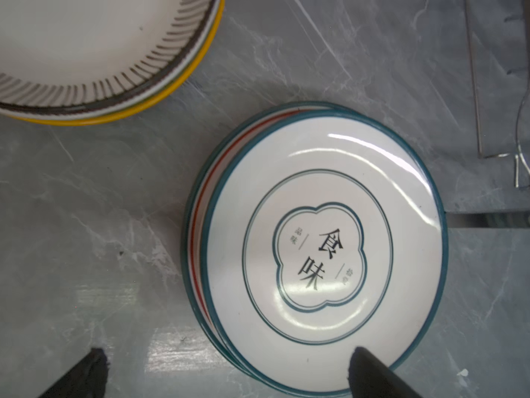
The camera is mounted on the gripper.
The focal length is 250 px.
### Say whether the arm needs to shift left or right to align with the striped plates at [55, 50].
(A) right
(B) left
(B)

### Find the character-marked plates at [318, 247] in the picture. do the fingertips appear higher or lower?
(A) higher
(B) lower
(B)

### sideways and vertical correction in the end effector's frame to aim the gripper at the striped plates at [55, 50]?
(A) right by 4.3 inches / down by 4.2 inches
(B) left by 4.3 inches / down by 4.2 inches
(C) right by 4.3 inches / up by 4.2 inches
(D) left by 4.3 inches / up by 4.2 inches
(D)

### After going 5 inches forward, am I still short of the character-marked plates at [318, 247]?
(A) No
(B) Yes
(A)

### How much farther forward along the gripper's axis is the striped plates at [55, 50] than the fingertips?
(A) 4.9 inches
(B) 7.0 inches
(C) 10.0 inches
(A)

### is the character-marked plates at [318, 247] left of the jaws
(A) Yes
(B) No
(B)

